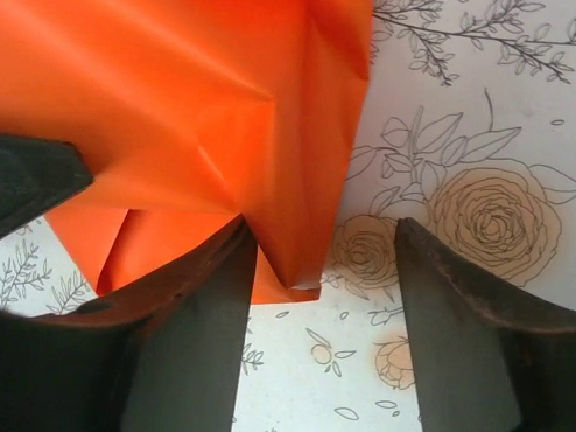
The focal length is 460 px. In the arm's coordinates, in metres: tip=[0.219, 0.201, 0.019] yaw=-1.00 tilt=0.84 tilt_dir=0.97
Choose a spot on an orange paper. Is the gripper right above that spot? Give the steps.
Orange paper: at (180, 33)
Spot straight below the gripper: (325, 227)
Gap right in the picture: about -0.031 m
Gap up in the picture: about 0.059 m
Picture right, in the arm's axes = (cos(yaw), sin(yaw)) = (cos(-1.00), sin(-1.00)) = (0.540, -0.841)
Picture up, in the arm's axes = (-sin(yaw), cos(yaw)) = (0.841, 0.540)
Move = gap right * picture right + gap up * picture up = -0.031 * (0.540, -0.841) + 0.059 * (0.841, 0.540) = (0.033, 0.058) m
Target = tip + move = (0.219, 0.201) + (0.033, 0.058) = (0.252, 0.259) m
Distance to move = sqrt(0.033^2 + 0.058^2) = 0.067 m
Lined up (within 0.02 m)? 0.067 >= 0.02, so no
